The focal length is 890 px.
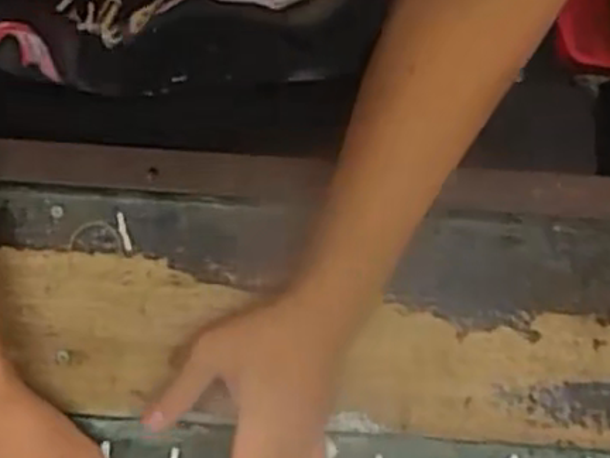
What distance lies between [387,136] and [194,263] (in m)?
0.173

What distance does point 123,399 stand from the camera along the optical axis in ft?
1.849

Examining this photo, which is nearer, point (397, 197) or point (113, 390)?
point (397, 197)

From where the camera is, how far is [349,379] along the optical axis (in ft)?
1.923

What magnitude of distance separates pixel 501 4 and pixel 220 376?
252mm

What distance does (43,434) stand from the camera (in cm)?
49.5

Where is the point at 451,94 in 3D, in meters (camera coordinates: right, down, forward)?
(0.072, -0.067, 0.455)

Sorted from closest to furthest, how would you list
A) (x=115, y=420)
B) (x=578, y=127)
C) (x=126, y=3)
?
(x=126, y=3)
(x=115, y=420)
(x=578, y=127)

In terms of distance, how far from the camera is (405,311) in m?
0.596

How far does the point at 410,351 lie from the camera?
59.3cm

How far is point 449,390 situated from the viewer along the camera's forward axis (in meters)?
0.591

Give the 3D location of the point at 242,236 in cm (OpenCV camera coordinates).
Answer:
(-4.1, 0.5, 57.9)

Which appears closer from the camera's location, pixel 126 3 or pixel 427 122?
pixel 126 3

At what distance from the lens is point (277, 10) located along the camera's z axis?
1.375 ft

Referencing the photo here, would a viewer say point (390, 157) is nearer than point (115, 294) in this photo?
Yes

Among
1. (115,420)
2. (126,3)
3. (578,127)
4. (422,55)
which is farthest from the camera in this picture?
(578,127)

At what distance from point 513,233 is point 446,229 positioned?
4.2 centimetres

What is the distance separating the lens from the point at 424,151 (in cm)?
47.1

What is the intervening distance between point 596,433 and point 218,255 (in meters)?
0.265

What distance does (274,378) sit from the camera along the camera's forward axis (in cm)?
50.5

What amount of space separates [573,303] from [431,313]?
0.093m

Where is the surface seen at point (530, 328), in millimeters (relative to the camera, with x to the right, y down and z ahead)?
(145, 65, 600)

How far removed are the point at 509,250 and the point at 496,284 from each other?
0.024 m
